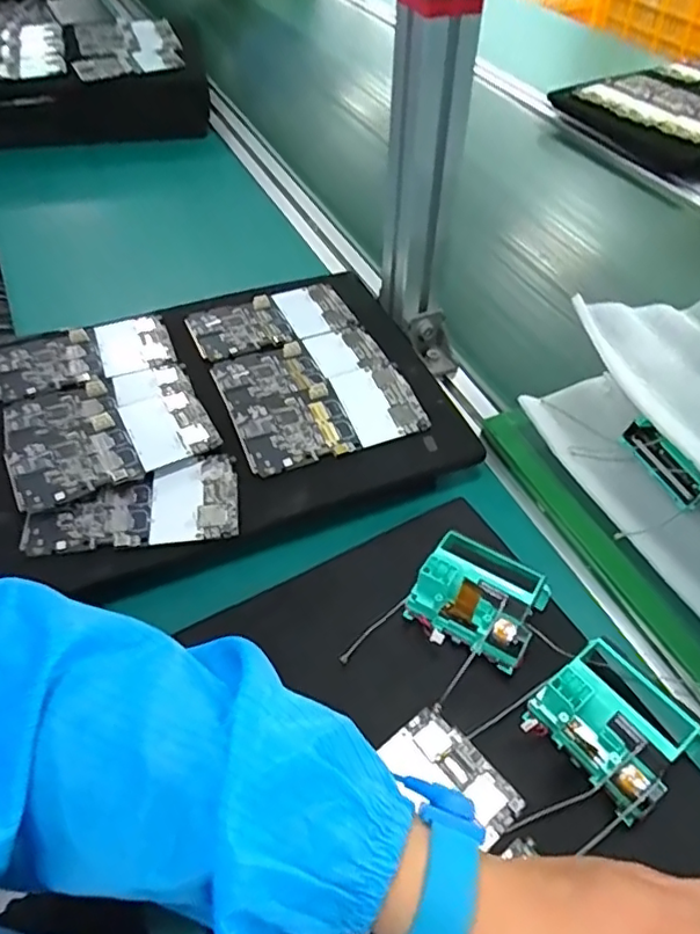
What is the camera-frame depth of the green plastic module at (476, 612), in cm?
37.5
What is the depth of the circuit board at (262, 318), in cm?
53.9
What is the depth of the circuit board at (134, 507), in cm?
41.4
